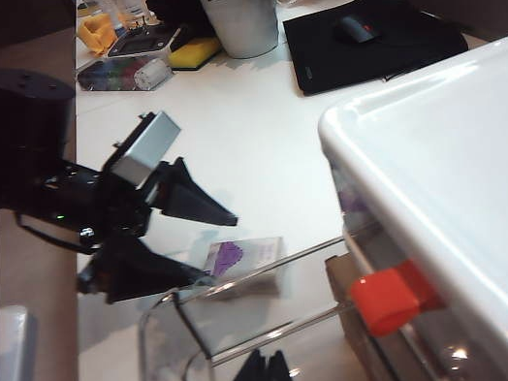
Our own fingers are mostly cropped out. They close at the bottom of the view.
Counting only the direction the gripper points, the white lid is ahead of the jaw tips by 5 centimetres.
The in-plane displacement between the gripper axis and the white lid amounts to 6 centimetres to the right and 3 centimetres up.
